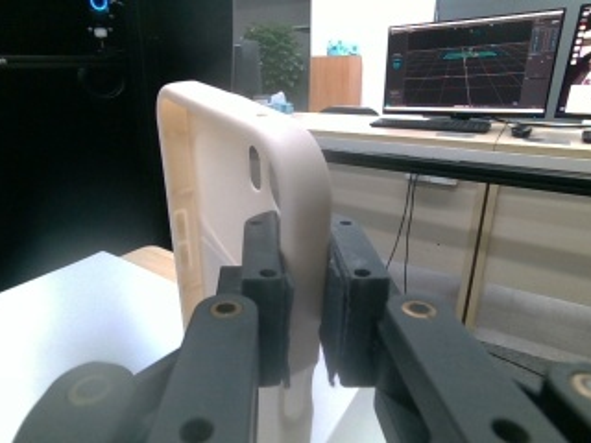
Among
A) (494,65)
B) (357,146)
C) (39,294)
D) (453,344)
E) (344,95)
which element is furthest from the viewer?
(344,95)

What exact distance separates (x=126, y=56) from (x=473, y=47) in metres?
1.317

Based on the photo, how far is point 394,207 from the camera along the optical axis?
1523 mm

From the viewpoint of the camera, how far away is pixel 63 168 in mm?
1402

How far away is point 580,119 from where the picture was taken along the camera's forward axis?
1.453 metres

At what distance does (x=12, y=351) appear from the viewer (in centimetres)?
44.8

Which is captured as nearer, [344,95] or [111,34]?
[111,34]

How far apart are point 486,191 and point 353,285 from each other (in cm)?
143.0

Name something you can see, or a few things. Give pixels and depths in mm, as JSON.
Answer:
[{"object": "desk", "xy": [460, 139], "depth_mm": 1387}]

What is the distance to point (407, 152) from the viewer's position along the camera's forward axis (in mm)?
1172

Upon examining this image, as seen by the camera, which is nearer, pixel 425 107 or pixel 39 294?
pixel 39 294

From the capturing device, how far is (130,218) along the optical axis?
5.491 feet

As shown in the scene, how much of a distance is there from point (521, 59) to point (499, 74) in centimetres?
7.9

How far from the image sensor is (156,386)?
0.199ft

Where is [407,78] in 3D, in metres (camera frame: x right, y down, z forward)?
(0.464, -0.600, 1.724)

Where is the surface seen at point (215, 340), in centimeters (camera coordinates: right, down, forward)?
(-1.3, 1.8, 6.1)

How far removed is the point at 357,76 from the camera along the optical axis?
4520 millimetres

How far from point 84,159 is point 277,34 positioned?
142.55 inches
